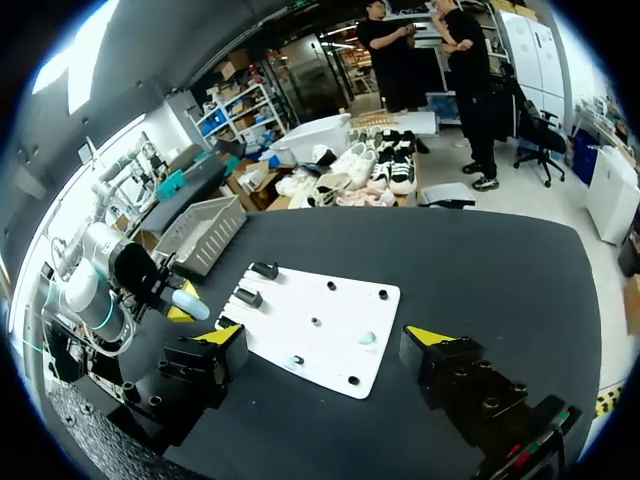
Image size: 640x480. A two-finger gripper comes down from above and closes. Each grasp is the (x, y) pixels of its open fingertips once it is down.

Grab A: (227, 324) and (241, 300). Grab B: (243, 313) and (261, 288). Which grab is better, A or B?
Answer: B

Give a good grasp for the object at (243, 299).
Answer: [[244, 315], [260, 287]]

